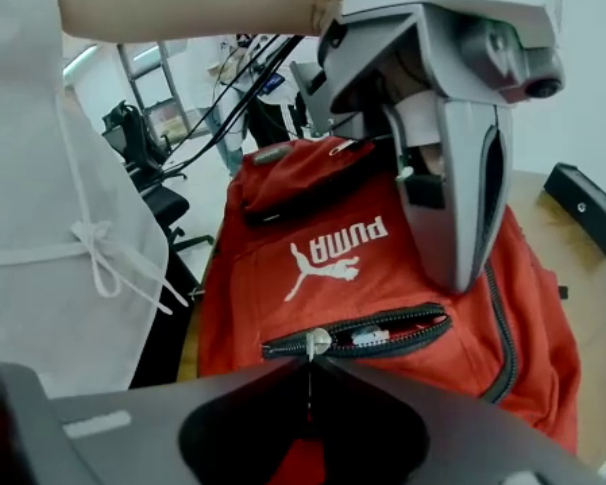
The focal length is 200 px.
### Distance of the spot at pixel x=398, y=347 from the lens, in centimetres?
10.2 cm.

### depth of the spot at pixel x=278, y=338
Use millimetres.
133 mm.

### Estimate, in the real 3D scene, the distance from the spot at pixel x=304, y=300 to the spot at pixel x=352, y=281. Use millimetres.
37 mm.

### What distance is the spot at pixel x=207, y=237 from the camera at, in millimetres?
1648 mm.

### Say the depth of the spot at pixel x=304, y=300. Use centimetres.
13.9 cm.

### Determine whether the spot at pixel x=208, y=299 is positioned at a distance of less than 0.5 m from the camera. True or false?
True.

